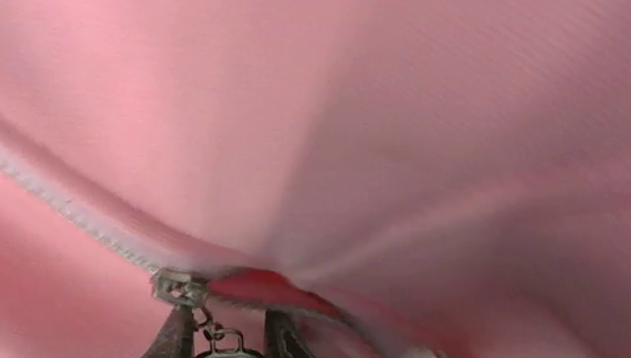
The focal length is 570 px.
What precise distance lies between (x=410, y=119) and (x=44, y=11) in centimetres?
9.1

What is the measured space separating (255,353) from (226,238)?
0.095 feet

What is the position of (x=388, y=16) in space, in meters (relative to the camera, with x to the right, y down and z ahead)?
(0.013, -0.030, 0.111)

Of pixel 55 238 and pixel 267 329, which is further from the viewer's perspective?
pixel 55 238

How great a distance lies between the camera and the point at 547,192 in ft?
0.37

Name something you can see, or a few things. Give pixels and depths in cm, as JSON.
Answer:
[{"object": "slider", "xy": [179, 287], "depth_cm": 14.0}]

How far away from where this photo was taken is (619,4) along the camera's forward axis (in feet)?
0.32

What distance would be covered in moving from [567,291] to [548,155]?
0.092 feet

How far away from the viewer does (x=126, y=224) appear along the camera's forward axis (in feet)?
0.48

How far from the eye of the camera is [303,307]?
0.417 ft

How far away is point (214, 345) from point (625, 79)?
102 mm

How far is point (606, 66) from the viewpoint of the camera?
102 mm

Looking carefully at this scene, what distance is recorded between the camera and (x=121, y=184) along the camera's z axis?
14.6 centimetres

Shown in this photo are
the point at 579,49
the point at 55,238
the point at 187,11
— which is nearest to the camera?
the point at 579,49

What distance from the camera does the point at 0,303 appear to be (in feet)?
0.56

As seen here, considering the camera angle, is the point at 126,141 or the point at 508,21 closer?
the point at 508,21

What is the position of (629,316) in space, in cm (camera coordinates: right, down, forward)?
(6.0, 2.7, 11.4)

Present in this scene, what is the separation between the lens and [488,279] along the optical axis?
0.393ft
